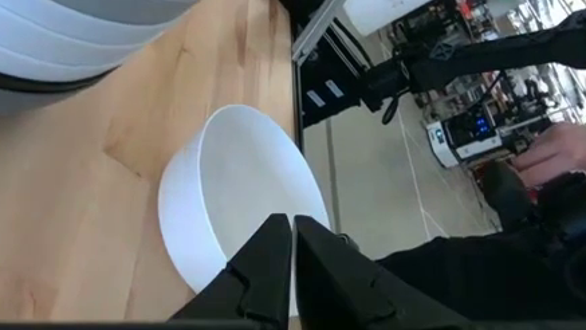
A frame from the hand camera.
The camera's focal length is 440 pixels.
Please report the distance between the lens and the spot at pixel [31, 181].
About 226 mm from the camera.
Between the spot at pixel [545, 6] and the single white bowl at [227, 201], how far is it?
Roughly 4284 mm.
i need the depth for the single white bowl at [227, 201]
The single white bowl at [227, 201] sits about 372 mm away.
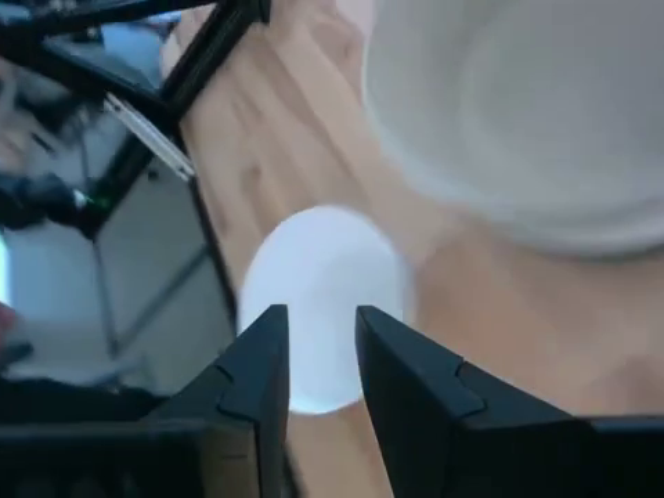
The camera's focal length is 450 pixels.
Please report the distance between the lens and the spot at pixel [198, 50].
About 633 mm from the camera.
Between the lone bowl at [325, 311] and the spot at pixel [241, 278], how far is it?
Roughly 134 mm.
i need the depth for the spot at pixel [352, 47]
The spot at pixel [352, 47] sits about 463 mm away.
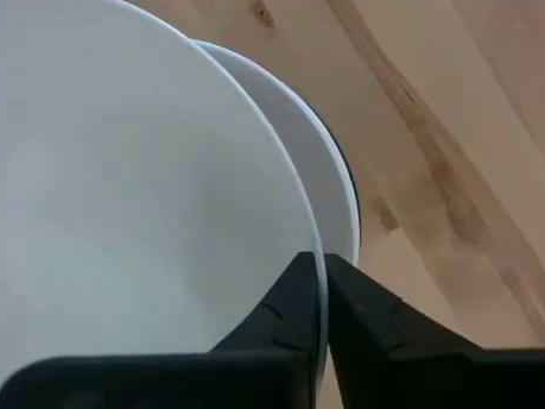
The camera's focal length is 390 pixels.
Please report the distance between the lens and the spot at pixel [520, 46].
About 208 mm from the camera.
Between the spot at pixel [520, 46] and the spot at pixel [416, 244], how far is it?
Roughly 127 mm.
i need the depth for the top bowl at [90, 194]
The top bowl at [90, 194] sits about 135 mm away.
